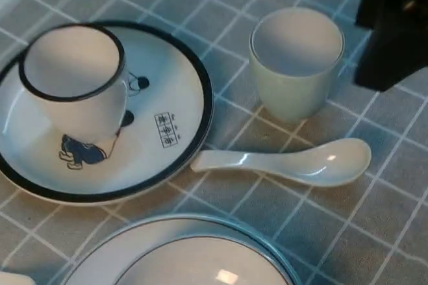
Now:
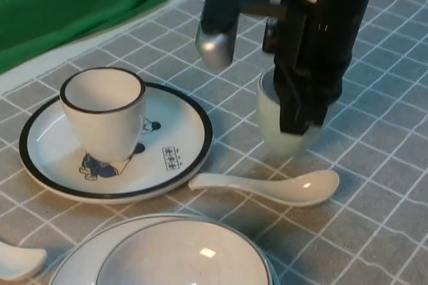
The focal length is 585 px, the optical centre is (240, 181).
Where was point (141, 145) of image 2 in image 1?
[129, 114]
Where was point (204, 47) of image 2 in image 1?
moved
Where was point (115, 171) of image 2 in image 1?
[102, 154]
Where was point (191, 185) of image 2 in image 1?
[195, 168]
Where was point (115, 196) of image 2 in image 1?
[107, 196]
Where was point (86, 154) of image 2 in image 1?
[64, 135]
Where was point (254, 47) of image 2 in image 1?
out of view
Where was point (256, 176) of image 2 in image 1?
[269, 146]
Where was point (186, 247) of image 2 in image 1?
[198, 272]
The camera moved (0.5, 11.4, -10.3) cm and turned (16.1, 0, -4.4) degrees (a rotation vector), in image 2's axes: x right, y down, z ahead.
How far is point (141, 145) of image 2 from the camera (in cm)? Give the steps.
In image 1: (129, 114)
Lens distortion: small
Corrected for the turn = (129, 114) rotated by (-16.1, 0, 4.4) degrees = (128, 271)
Shift in y = 271 - 145 = 126 px
Pixels from centre = 271 - 181 = 90 px
Depth = (focal length × move down - pixels from centre × move ahead) / shift = (585 × 11.4 - 90 × (-10.3)) / 126 = (6669 - (-927)) / 126 = 7596 / 126 = 60.3 cm
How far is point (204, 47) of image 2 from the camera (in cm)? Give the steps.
In image 1: it moved, so can't triangulate
Depth by eye ≈ 40.4 cm
